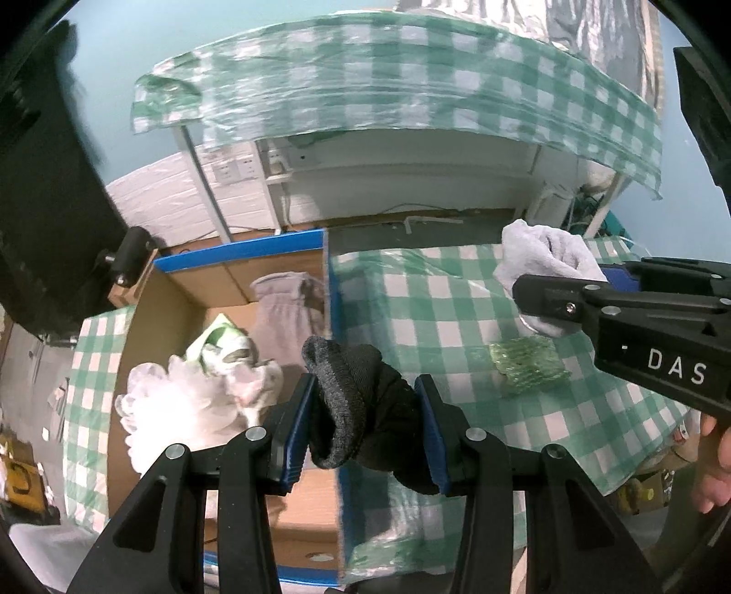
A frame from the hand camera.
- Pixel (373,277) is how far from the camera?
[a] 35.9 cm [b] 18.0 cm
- [a] 35.9 cm
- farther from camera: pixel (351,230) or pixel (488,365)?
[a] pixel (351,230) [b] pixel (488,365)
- [a] pixel (351,230)
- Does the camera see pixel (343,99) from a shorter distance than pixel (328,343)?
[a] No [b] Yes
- [a] No
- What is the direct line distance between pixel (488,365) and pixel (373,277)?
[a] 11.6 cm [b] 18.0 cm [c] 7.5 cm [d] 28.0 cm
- [b] 18.0 cm
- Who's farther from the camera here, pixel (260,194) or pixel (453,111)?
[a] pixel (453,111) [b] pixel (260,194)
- [b] pixel (260,194)
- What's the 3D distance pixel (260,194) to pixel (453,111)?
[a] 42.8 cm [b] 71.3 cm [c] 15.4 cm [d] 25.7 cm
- [b] 71.3 cm
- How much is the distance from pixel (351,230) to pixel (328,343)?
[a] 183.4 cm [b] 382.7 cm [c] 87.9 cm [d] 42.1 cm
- [c] 87.9 cm
